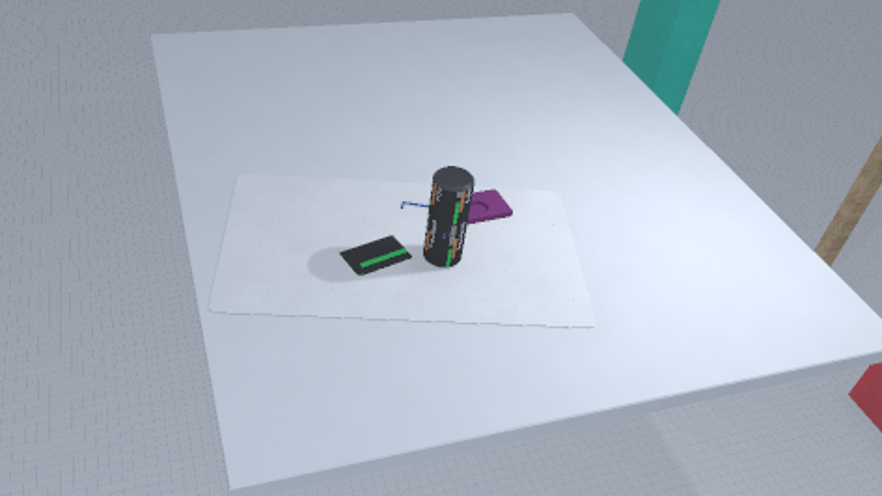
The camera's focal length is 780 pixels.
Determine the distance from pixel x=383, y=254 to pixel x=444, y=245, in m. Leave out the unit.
0.092
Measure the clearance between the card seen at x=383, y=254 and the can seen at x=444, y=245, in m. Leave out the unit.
0.015
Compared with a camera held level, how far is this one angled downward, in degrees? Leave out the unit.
39
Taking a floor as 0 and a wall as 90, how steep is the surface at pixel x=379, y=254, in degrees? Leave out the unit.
0
